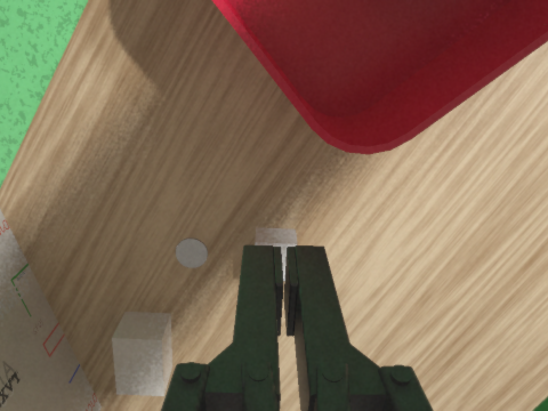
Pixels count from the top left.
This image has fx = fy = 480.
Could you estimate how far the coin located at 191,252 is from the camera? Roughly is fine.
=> 32 centimeters
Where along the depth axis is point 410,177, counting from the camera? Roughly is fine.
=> 31 centimeters
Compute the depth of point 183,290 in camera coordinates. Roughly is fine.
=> 33 centimeters
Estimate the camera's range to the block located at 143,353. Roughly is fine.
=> 31 centimeters
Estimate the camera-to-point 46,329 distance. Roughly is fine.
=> 32 centimeters
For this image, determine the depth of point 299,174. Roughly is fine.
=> 31 centimeters
